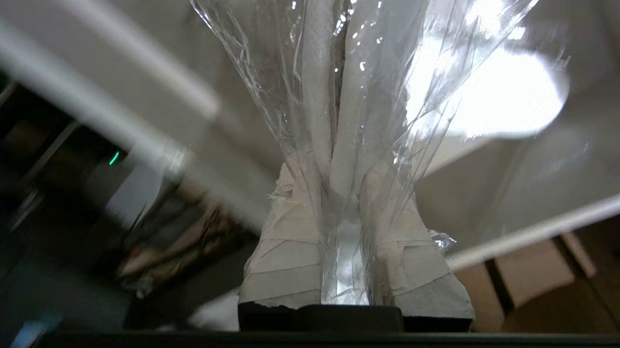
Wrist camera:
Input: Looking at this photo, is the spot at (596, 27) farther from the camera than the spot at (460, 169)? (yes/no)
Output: no
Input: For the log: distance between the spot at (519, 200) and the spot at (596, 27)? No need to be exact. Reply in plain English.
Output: About 7 inches, straight-line.
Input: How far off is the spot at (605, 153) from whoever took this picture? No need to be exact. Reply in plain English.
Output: It's 12 inches away.
